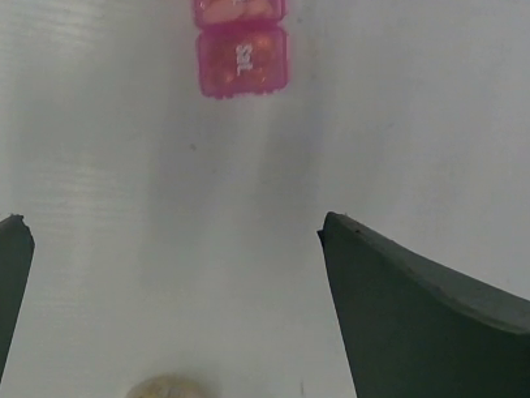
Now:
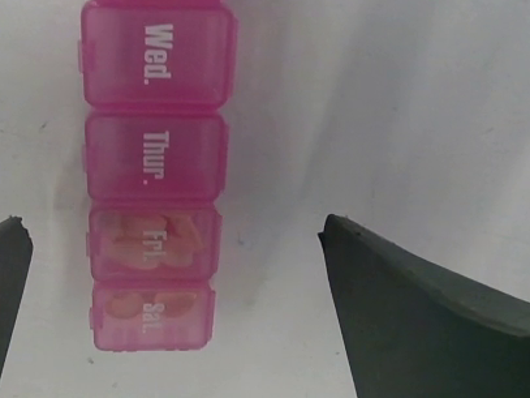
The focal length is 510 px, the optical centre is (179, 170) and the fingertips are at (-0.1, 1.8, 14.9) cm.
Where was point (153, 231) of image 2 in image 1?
out of view
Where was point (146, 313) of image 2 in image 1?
[239, 55]
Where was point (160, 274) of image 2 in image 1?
[246, 20]
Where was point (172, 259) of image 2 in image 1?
[253, 6]
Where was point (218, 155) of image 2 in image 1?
out of view
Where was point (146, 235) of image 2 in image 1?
out of view
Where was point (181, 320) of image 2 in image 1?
[266, 62]
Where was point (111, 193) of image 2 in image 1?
out of view
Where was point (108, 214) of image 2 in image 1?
out of view
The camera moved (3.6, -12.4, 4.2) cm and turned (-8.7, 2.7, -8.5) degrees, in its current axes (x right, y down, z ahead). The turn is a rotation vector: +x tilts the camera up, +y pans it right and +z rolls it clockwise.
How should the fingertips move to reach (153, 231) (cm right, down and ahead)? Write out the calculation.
Match in image 1: out of view, so can't triangulate
Depth by eye ≈ 15.6 cm
Right of the camera = (x - centre x) * depth / focal length = (153 - 179) * 15.6 / 510 = -0.8 cm
Down from the camera = (y - centre y) * depth / focal length = (231 - 170) * 15.6 / 510 = 1.9 cm
From the fingertips = (right, down, depth) - fingertips = (-0.8, 1.9, 15.6) - (-0.1, 1.8, 14.9) = (-0.7, 0.1, 0.7) cm
Would closing now pinch that exact spot? yes
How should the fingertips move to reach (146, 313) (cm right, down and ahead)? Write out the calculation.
Match in image 1: (239, 55)
Lens distortion: small
With the camera's turn undone = (239, 55) rotated by (8.7, -2.7, 8.5) degrees = (240, -20)
Parallax in y = -20 - 313 = -333 px
Pixels from centre = -20 - 170 = -190 px
Depth = (focal length * move down - pixels from centre * move ahead) / parallax = (510 * (-12.4) - (-190) * 4.2) / (-333) = (-6324 - (-798)) / (-333) = -5526 / (-333) = 16.6 cm
Right of the camera = (x - centre x) * depth / focal length = (146 - 179) * 16.6 / 510 = -1.1 cm
Down from the camera = (y - centre y) * depth / focal length = (313 - 170) * 16.6 / 510 = 4.7 cm
From the fingertips = (right, down, depth) - fingertips = (-1.1, 4.7, 16.6) - (-0.1, 1.8, 14.9) = (-1.0, 2.9, 1.7) cm
Would closing now pinch that exact spot? no
